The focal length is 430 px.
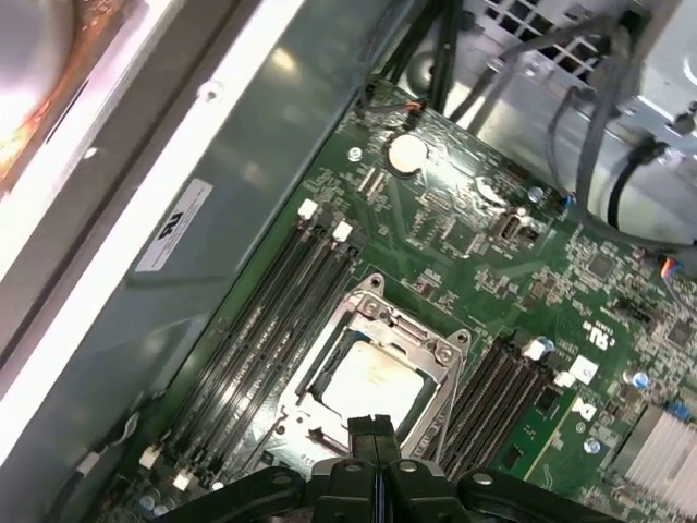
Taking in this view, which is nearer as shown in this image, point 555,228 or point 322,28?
point 322,28

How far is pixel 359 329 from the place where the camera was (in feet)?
0.736

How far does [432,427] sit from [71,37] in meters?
0.297

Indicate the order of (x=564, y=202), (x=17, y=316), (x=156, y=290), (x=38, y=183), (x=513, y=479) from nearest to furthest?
(x=17, y=316) → (x=513, y=479) → (x=156, y=290) → (x=564, y=202) → (x=38, y=183)

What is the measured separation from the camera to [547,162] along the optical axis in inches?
9.72

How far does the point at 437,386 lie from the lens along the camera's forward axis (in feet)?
0.747

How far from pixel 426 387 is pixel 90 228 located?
0.614 feet

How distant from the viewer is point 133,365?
16.5 centimetres

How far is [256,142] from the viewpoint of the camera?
0.144m

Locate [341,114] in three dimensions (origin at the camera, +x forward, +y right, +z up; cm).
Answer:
(23.1, -0.3, 8.1)

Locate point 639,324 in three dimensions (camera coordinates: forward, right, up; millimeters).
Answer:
(235, 161, -32)

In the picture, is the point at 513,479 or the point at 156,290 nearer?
the point at 513,479

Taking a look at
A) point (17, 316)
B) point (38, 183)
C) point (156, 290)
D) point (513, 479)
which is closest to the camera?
point (17, 316)

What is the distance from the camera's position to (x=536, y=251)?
23.5 centimetres

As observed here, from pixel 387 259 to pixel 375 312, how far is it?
0.029 meters

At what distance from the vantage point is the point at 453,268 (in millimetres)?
233

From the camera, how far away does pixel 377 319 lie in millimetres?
229

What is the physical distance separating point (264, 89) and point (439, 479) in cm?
11.3

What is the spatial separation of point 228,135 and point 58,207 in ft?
0.168

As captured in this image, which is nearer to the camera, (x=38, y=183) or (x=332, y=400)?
(x=332, y=400)

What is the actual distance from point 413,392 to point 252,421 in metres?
0.087

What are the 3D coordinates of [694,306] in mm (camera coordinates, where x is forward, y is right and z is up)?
(236, 193, -23)

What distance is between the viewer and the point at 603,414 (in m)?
0.235
